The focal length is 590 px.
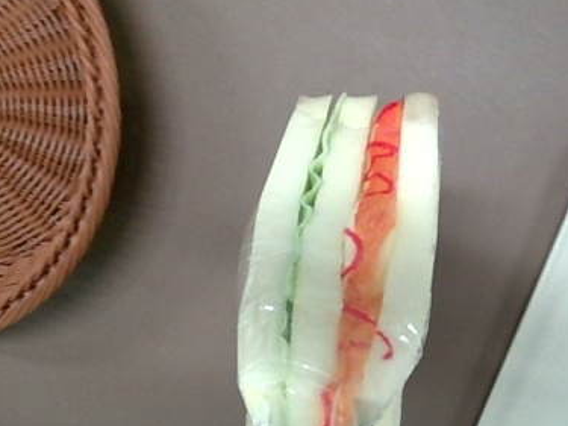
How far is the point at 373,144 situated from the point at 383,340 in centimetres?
6.1

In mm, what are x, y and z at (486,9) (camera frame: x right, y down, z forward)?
(117, -117, 332)

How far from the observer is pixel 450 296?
0.355m

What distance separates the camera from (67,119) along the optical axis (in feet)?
1.278

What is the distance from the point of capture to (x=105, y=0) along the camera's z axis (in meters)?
0.389

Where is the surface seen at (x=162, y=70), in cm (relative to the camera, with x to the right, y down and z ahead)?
(-7.4, -8.8, 38.5)

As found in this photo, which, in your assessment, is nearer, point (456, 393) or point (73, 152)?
point (456, 393)

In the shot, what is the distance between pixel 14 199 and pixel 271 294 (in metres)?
0.312

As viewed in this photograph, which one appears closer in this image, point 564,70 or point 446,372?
point 564,70

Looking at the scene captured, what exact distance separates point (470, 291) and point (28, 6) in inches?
12.66

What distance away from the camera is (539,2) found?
0.324 m

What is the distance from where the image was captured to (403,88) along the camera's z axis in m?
0.349

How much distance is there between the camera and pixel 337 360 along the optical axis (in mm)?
134

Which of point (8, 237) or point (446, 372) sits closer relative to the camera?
point (446, 372)

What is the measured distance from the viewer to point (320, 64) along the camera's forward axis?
36.0 cm

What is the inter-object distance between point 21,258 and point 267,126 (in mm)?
185

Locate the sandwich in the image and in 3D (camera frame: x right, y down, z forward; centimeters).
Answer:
(337, 314), at (1.3, 2.4, 14.0)

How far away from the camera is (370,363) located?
0.134 metres
